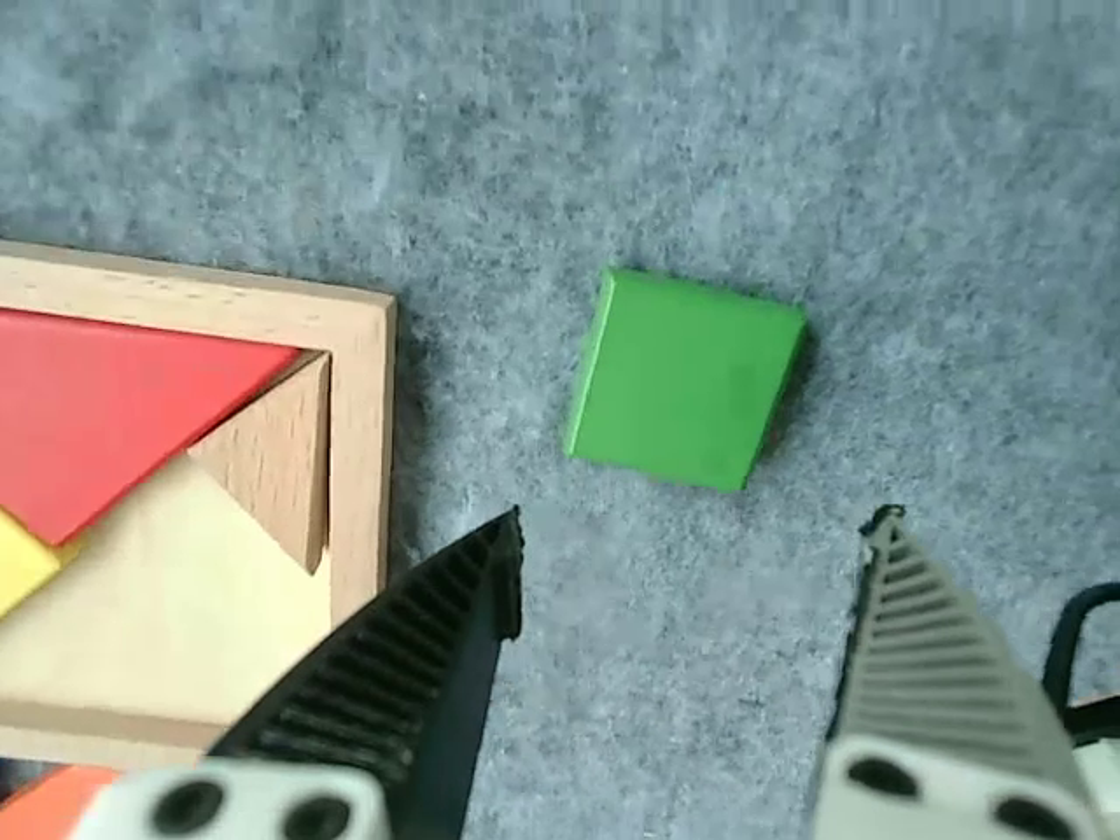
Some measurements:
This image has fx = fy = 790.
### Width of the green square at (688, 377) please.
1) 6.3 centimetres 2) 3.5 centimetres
2

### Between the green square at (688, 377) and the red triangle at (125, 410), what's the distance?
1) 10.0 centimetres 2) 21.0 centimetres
1

